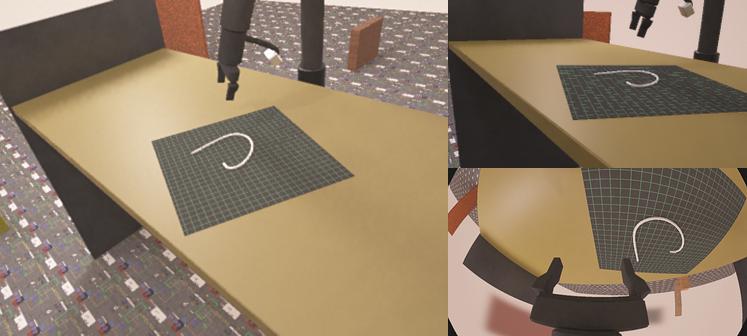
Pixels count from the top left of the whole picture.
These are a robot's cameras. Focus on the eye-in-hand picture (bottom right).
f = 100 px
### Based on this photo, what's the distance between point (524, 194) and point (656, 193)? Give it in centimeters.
The estimated distance from point (656, 193) to point (524, 194) is 24.2 centimeters.

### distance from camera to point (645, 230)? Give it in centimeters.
Relative to the camera, point (645, 230) sits at a depth of 18.1 centimeters.

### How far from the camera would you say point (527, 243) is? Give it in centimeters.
Measured from the camera, point (527, 243) is 30.4 centimeters away.

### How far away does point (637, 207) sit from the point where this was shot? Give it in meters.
The estimated depth of point (637, 207) from the camera is 0.145 meters.

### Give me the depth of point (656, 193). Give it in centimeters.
The distance from the camera to point (656, 193) is 11.6 centimeters.

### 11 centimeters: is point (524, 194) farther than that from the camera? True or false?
true

